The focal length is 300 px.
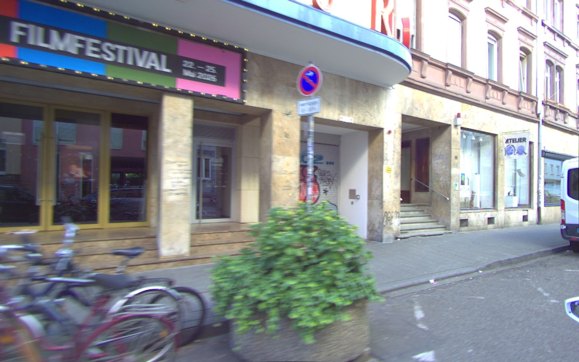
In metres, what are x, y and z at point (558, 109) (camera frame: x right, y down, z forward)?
(12.84, -3.39, 14.29)

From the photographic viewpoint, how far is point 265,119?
6.39 metres

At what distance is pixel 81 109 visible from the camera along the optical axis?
621 centimetres

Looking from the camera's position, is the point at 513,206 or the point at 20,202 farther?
the point at 20,202

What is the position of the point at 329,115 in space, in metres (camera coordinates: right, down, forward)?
(0.89, -1.52, 6.98)

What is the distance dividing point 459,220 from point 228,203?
7.98 metres

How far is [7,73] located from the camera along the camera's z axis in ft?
14.8

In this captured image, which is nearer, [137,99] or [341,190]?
[137,99]

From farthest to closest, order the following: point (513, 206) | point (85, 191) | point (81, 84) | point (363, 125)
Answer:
point (513, 206) > point (85, 191) > point (363, 125) > point (81, 84)

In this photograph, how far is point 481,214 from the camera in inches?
422

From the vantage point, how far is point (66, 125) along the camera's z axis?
54.3 ft

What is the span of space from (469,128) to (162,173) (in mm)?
10260

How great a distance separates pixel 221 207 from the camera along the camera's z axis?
363 inches

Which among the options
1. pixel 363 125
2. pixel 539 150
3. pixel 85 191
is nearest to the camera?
pixel 363 125

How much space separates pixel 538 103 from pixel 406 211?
887cm

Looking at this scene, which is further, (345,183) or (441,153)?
(441,153)

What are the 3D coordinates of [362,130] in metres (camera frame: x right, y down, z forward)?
(2.03, -1.44, 8.46)

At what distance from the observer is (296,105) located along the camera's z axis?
4.47 m

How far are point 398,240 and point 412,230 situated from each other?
54.8 inches

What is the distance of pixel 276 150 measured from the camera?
6.32 metres

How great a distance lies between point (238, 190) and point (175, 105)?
9.93 feet

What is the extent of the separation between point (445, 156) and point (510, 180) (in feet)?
20.3

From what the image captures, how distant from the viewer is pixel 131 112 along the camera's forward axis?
21.9ft
